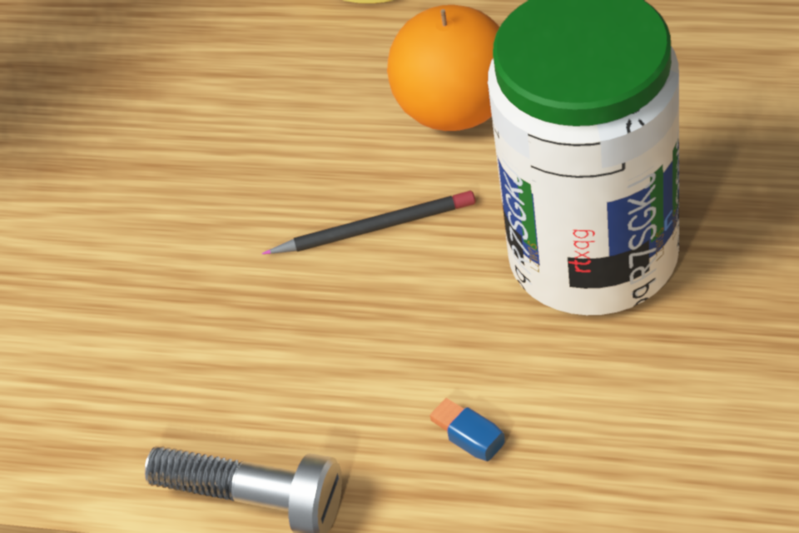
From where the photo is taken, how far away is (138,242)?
0.962 m

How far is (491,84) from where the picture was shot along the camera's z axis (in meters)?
0.816

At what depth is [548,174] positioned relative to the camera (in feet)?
2.659

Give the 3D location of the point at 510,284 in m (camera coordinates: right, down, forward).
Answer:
(0.058, 0.009, 0.912)

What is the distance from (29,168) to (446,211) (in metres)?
0.249

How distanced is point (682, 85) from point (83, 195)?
1.131 feet

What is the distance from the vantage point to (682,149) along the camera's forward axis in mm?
957

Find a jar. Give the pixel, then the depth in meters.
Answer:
(588,151), 0.792 meters

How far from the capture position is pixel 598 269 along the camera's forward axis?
0.857 m

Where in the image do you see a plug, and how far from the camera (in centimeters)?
(468,430), 84.1 centimeters

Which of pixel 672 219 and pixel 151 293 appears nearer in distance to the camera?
pixel 672 219

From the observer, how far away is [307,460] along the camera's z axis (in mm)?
814

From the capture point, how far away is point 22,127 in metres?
1.032

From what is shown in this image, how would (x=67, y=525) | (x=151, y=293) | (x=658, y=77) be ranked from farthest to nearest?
(x=151, y=293) → (x=67, y=525) → (x=658, y=77)

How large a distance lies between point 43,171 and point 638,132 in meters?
0.380

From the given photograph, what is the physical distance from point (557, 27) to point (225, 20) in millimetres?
319

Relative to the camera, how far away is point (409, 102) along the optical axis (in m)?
0.955

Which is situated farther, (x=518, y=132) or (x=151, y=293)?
(x=151, y=293)

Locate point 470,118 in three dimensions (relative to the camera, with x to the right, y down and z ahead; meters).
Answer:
(0.039, -0.081, 0.956)
